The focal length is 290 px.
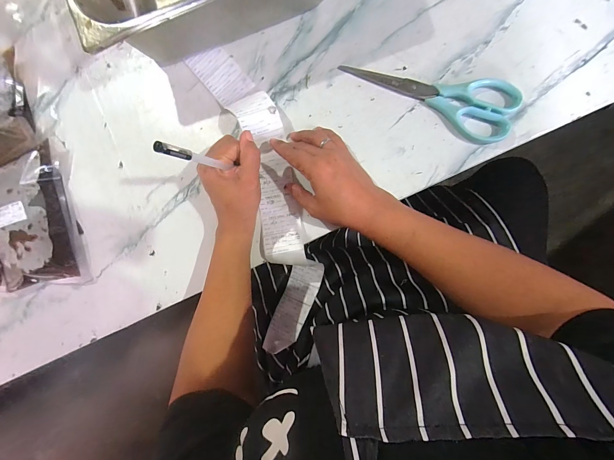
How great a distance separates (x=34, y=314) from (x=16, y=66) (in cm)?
36.7

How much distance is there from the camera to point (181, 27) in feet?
1.197

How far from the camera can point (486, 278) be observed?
26.5cm

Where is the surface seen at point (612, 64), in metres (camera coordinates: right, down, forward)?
(0.332, -0.180, 0.313)

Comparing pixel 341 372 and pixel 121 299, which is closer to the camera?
pixel 341 372

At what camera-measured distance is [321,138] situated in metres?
0.339

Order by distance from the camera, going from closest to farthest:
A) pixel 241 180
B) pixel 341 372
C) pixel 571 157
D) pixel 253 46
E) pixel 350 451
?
pixel 350 451 → pixel 341 372 → pixel 241 180 → pixel 253 46 → pixel 571 157

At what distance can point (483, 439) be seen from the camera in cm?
16.1

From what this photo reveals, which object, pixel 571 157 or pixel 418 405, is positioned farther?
pixel 571 157

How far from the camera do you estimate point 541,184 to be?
464 millimetres

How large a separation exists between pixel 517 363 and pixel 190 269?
36.1 cm

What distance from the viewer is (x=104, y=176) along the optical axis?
410 millimetres

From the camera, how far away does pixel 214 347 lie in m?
0.308

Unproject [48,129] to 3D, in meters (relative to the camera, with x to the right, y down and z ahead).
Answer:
(-0.380, -0.147, 0.422)

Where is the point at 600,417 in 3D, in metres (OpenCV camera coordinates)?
(0.156, 0.100, 0.152)

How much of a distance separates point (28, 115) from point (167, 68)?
0.225m

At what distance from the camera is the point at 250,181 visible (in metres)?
0.315

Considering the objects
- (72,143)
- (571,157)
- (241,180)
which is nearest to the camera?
(241,180)

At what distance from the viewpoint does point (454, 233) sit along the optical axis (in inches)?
11.52

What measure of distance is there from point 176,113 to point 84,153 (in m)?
0.155

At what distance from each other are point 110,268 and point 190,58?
1.026 feet

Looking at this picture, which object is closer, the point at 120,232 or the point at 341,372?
the point at 341,372

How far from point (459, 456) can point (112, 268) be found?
443 mm
